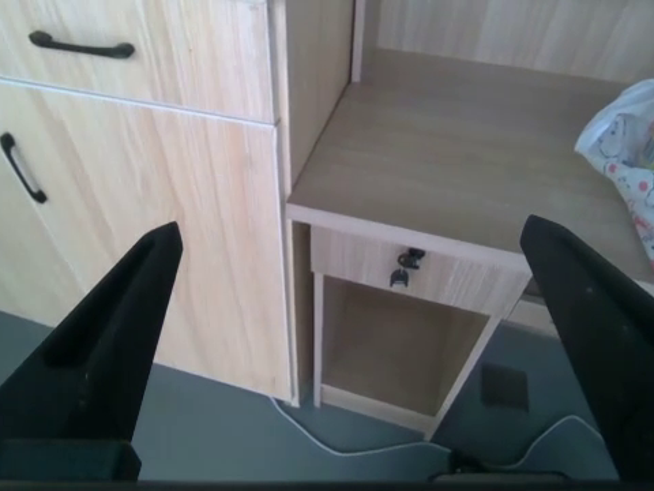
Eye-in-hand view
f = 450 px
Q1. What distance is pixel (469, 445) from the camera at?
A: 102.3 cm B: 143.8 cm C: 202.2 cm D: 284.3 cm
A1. A: 102.3 cm

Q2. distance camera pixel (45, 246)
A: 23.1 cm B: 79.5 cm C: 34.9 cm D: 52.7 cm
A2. B: 79.5 cm

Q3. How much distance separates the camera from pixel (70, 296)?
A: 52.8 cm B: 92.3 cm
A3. B: 92.3 cm

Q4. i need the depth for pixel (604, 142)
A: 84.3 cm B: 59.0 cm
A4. B: 59.0 cm

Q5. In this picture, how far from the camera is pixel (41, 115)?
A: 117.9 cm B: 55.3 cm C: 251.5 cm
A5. B: 55.3 cm

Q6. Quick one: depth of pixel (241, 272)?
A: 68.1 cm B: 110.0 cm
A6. A: 68.1 cm

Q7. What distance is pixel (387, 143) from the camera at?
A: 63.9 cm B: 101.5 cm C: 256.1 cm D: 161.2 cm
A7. A: 63.9 cm

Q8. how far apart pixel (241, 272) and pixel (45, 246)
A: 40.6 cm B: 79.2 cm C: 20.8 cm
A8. A: 40.6 cm

